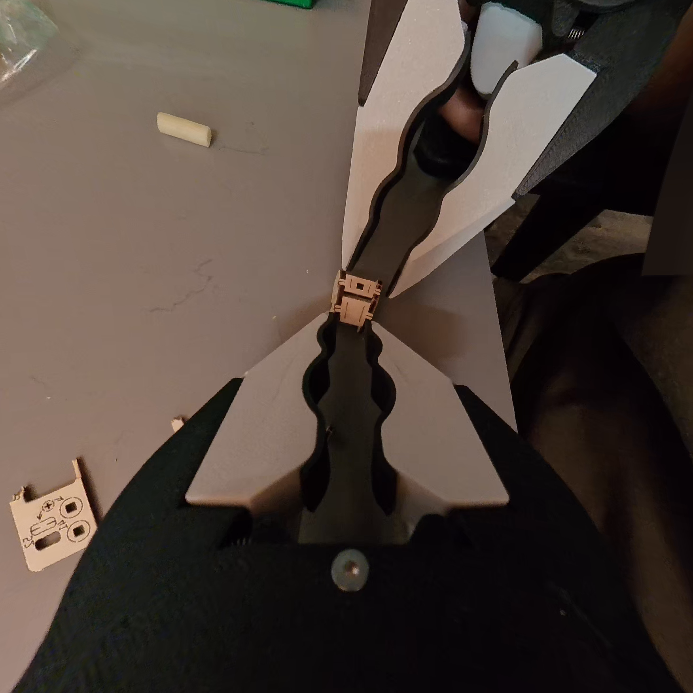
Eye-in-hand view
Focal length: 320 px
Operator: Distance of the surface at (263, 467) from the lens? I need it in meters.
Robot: 0.071 meters
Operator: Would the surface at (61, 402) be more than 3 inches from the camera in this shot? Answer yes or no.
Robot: Yes
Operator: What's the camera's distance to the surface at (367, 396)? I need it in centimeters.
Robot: 15.7 centimeters
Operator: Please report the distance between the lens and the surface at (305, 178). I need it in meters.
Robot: 0.191 meters
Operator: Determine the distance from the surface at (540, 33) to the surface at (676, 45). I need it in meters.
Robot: 0.117 meters
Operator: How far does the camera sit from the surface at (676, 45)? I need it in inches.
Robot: 6.3 inches
